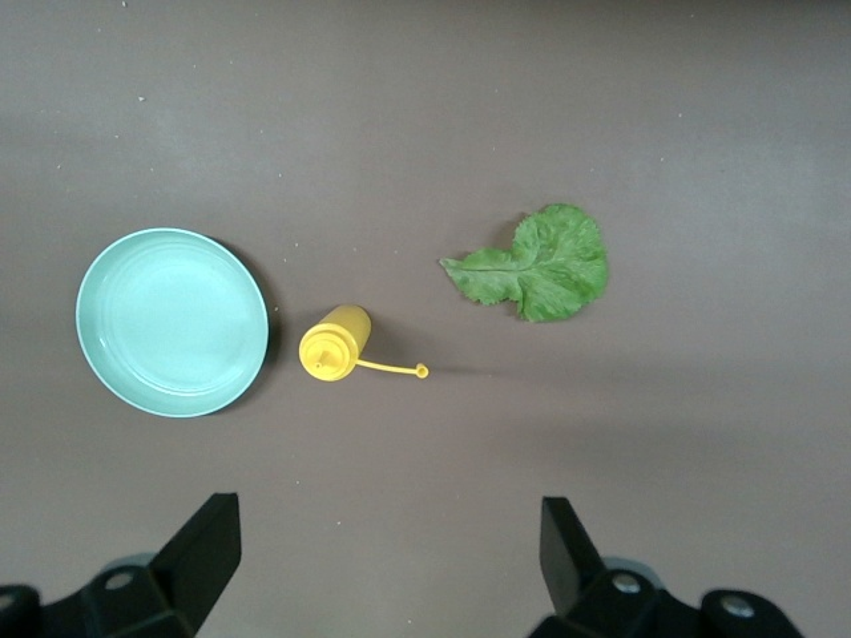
Is the mint-green plate more than 14 cm in width? (Y/N) Y
How far off is the yellow squeeze bottle from whoever took this picture? 40.1 cm
what depth is the mint-green plate at 54.5 cm
